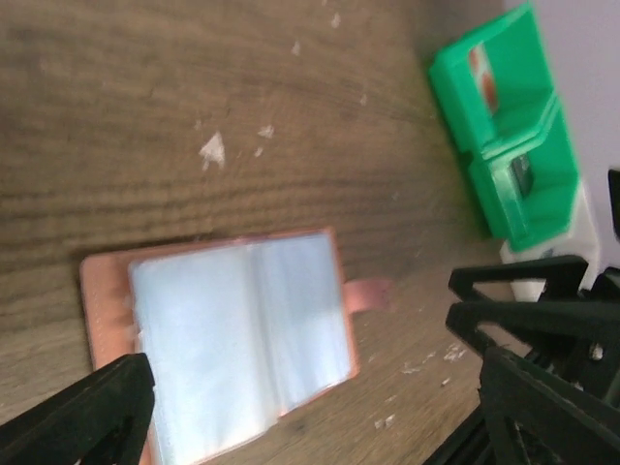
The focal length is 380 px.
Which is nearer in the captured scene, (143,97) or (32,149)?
(32,149)

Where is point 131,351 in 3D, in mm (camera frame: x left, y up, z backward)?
(81, -51, -167)

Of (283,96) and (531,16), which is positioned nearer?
(283,96)

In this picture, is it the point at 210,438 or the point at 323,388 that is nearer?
the point at 210,438

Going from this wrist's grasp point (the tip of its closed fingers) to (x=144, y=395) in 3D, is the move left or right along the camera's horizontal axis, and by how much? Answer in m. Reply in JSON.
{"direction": "left", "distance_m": 0.042}

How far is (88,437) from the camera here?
0.07m

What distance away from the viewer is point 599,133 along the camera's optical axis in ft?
2.01

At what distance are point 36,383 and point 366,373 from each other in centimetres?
20.1

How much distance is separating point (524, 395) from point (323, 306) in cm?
17.3

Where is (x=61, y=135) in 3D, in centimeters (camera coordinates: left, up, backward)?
(10.8, 4.3, -16.0)

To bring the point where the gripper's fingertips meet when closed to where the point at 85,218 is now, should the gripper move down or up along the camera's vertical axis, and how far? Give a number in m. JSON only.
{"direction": "up", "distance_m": 0.042}

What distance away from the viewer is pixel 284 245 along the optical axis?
22.6 centimetres

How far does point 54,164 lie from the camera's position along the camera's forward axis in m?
0.16

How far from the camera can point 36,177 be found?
0.500 feet

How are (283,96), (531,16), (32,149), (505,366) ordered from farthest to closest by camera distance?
(531,16) → (283,96) → (32,149) → (505,366)

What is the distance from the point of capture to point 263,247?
214mm

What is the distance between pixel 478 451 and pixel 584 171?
50.2 cm

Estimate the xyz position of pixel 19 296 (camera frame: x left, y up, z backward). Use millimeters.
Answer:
(113, -23, -144)

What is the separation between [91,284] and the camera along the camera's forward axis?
160mm

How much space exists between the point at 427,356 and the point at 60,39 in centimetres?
33.4

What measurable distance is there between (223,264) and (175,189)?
0.05 metres

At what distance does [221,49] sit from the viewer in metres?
0.22

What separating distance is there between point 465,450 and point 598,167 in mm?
521

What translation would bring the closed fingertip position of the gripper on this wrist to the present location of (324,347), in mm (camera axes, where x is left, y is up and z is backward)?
(-6, -35, -142)

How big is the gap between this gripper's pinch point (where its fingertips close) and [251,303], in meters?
0.11

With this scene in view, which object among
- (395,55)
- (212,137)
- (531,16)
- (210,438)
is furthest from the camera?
(531,16)

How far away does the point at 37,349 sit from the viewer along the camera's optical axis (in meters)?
0.14
